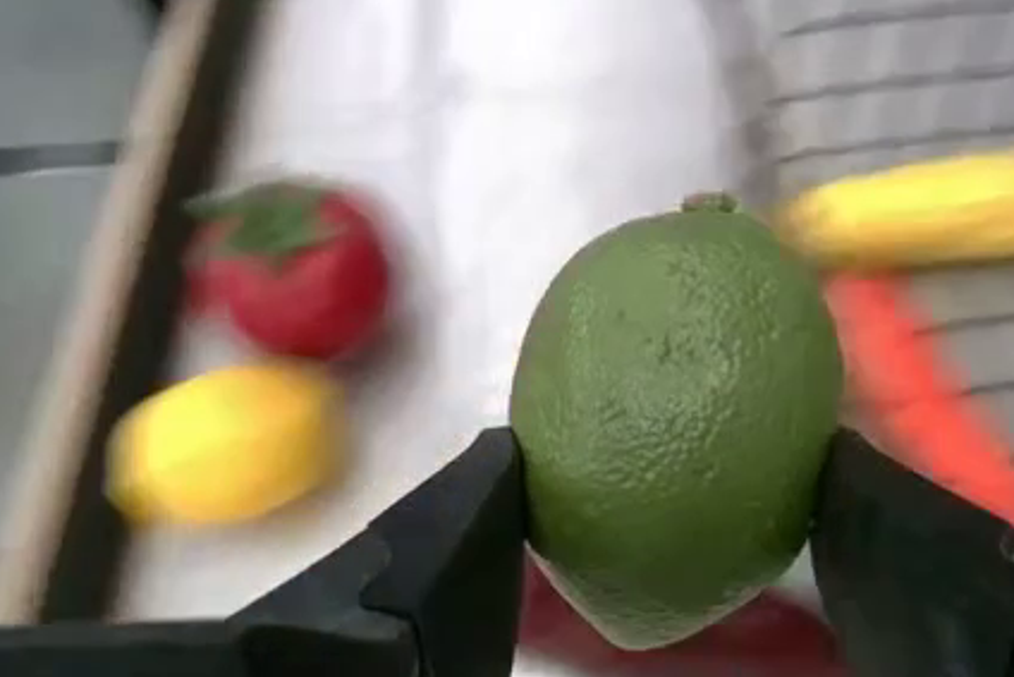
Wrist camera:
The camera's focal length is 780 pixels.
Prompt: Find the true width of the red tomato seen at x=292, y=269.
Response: 6 cm

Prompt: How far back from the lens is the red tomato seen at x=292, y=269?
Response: 26 cm

